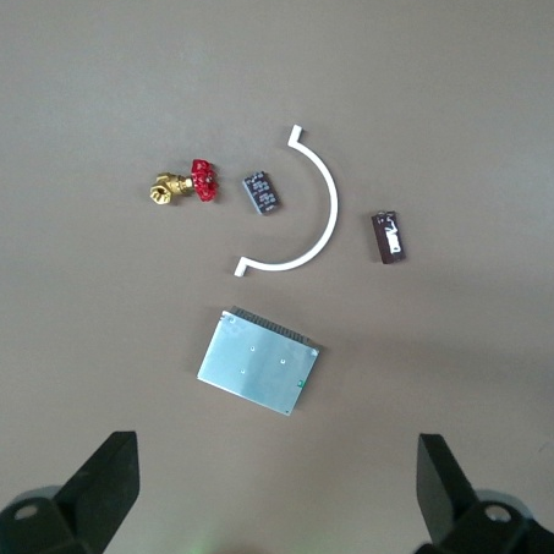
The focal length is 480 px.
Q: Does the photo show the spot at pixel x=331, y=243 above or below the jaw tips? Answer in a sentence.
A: The spot at pixel x=331, y=243 appears above the jaw tips in the photo.
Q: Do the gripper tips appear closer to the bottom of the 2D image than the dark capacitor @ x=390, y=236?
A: Yes.
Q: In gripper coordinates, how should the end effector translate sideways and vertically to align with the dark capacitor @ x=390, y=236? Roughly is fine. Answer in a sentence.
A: The alignment correction needed for the dark capacitor @ x=390, y=236 in gripper coordinates is 11 centimeters to the right and 8 centimeters up.
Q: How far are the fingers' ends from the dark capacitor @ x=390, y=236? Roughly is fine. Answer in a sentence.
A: Right now, the dark capacitor @ x=390, y=236 is 45 centimeters from the gripper tips.
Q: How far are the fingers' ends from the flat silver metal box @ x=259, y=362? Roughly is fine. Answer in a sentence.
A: Right now, the flat silver metal box @ x=259, y=362 is 44 centimeters from the gripper tips.
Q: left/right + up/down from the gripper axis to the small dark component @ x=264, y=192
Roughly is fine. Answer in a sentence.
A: To line the gripper up with the small dark component @ x=264, y=192 in its own frame, it should move 4 centimeters to the left and 13 centimeters up.
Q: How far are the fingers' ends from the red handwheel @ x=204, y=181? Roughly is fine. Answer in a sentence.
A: Right now, the red handwheel @ x=204, y=181 is 45 centimeters from the gripper tips.
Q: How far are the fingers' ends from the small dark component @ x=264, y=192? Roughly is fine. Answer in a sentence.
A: Right now, the small dark component @ x=264, y=192 is 45 centimeters from the gripper tips.
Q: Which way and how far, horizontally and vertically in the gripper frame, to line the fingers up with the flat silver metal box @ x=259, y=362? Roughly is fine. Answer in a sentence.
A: To center the flat silver metal box @ x=259, y=362 on the tool axis, the gripper moves 5 centimeters to the left and 8 centimeters down.
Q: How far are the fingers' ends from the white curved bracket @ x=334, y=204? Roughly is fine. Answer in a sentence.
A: Right now, the white curved bracket @ x=334, y=204 is 45 centimeters from the gripper tips.
